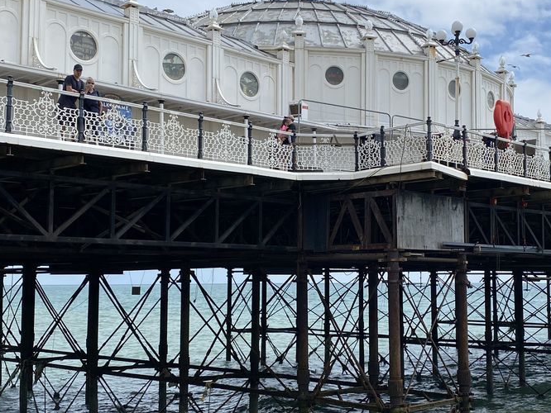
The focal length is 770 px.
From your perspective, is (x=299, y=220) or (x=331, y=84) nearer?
(x=299, y=220)

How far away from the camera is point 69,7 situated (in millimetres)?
24374

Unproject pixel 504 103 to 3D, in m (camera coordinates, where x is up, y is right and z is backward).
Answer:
(3.02, 6.70, -22.15)

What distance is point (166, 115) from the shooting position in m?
27.5

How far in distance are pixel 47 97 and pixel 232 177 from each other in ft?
14.9

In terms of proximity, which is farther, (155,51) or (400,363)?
(155,51)

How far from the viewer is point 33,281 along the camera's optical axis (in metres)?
33.1

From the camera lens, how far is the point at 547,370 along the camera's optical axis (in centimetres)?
4103

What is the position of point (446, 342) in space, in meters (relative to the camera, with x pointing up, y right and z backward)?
(-6.27, 7.88, -34.94)

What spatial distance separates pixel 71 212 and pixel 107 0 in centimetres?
988

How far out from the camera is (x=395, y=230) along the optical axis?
18.7m

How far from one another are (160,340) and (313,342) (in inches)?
1416

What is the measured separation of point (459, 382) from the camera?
1929 cm

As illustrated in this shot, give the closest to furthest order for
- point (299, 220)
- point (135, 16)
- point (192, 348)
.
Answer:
point (299, 220) < point (135, 16) < point (192, 348)

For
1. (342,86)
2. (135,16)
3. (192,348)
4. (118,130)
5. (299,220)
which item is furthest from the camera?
(192,348)

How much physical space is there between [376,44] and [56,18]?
50.5 feet

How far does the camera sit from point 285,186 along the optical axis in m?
19.5

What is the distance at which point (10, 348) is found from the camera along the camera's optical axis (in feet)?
106

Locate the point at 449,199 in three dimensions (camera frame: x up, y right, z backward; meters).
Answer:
(0.19, 4.65, -20.27)

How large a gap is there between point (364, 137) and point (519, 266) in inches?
748

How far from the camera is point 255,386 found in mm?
22276

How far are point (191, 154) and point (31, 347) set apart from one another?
54.2 feet
